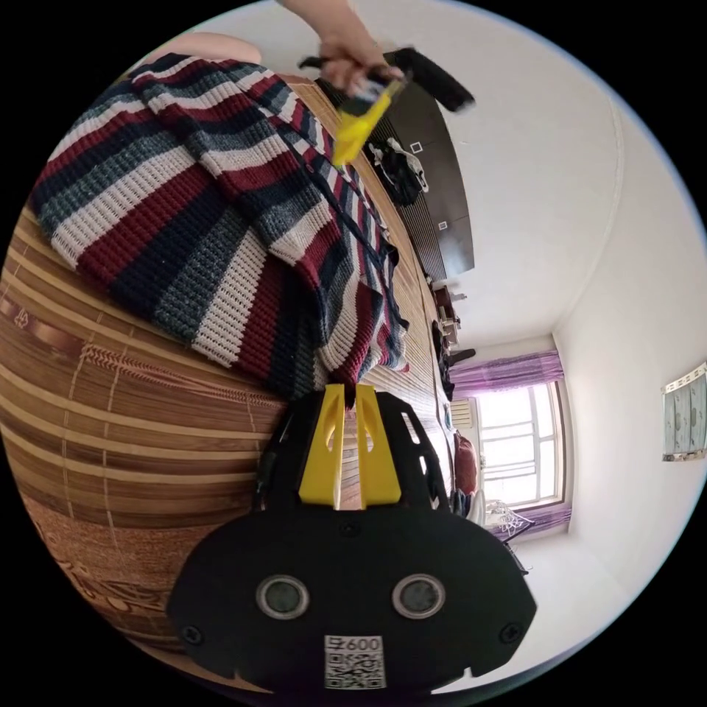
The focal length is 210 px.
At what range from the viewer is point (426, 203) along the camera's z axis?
1.240 meters

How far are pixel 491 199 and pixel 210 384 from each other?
2.092 m

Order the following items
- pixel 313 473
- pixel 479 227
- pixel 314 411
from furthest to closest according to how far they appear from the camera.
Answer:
1. pixel 479 227
2. pixel 314 411
3. pixel 313 473

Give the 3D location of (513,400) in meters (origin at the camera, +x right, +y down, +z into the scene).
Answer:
(2.812, 0.647, 2.991)

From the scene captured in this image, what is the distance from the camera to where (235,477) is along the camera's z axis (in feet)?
0.264

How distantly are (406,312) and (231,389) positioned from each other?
526mm

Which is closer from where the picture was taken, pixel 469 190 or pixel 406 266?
pixel 406 266

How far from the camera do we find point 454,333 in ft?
7.370

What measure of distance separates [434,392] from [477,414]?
3.207 m

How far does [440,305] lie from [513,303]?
1.258 metres

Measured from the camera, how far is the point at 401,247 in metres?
0.730

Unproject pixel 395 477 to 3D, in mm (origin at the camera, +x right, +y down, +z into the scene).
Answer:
(14, 39, 64)

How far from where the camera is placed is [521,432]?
275.3 centimetres

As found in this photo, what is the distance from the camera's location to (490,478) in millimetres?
2749

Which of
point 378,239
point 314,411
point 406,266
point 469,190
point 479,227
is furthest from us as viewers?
point 479,227

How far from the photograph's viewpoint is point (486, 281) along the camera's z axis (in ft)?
6.652

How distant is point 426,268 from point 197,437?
2.163m

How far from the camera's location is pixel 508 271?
182.9 centimetres

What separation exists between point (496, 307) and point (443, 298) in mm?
1001

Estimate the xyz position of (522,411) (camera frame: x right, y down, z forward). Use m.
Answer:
(2.927, 0.829, 2.850)

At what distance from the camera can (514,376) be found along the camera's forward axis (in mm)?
2947

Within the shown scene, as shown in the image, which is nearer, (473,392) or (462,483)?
(462,483)
